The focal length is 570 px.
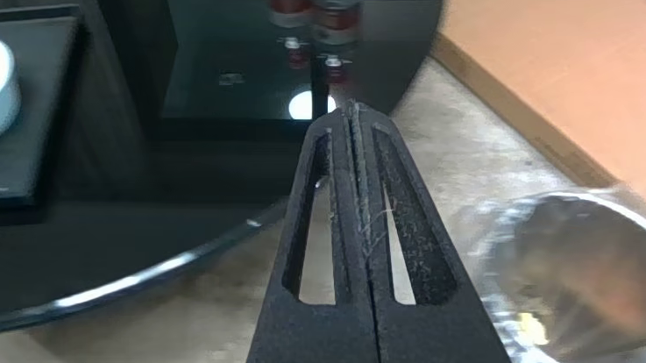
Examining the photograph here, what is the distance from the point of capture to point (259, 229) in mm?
426

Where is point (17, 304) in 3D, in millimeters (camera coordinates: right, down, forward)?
(-206, 83, 378)

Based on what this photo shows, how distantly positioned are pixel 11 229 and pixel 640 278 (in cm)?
59.5

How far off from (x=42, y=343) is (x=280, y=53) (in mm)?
592

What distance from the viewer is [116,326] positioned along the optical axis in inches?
33.04

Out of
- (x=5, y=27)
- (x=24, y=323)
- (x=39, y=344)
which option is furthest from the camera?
(x=39, y=344)

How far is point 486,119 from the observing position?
3.639ft

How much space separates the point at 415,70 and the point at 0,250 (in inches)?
14.70

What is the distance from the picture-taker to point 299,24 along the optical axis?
1.870ft

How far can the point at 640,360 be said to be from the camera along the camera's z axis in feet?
1.867

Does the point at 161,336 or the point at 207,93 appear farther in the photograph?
the point at 161,336

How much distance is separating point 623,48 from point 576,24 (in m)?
0.103

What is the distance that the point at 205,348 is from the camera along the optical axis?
2.682 ft

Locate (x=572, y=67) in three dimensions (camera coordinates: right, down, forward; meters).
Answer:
(0.467, -0.212, 1.055)

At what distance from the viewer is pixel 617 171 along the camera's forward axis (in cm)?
90.9

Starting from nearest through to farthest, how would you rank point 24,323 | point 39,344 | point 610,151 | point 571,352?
point 24,323
point 571,352
point 39,344
point 610,151

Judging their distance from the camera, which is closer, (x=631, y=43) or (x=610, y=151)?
(x=610, y=151)

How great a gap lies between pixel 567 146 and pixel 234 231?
73.3 centimetres

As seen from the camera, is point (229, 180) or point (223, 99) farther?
point (223, 99)

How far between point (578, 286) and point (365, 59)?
36.5 cm

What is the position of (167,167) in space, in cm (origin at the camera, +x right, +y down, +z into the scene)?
(-12.4, -1.1, 45.1)

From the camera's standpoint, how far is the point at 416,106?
1.132m

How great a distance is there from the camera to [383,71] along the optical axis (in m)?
0.523
